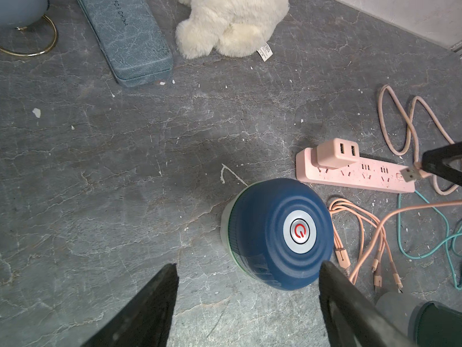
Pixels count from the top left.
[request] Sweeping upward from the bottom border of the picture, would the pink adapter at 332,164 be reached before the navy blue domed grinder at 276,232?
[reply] No.
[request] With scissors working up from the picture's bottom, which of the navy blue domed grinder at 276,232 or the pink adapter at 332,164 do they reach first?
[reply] The navy blue domed grinder.
